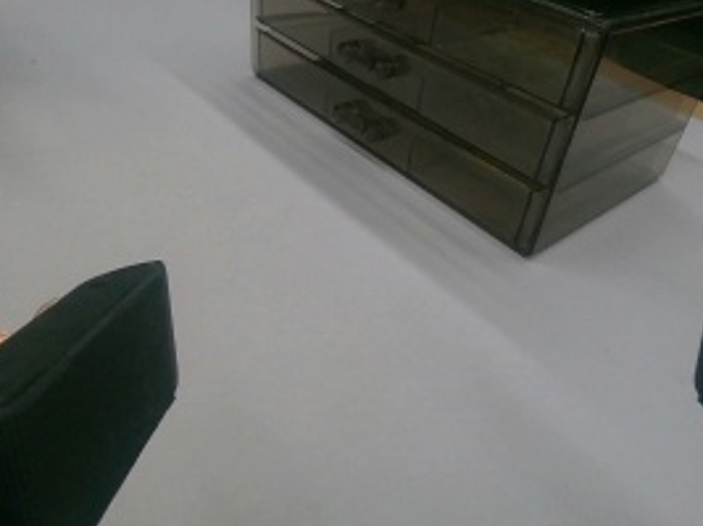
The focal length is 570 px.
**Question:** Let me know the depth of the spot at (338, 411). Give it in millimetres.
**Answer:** 187 millimetres

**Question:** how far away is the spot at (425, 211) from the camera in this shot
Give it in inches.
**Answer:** 11.0 inches

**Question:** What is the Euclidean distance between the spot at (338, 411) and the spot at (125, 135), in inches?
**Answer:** 8.1 inches

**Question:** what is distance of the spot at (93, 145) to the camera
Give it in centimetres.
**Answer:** 29.9 centimetres

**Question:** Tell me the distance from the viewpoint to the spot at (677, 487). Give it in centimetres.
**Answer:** 17.6 centimetres

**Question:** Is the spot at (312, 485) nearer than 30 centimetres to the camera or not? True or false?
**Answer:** true

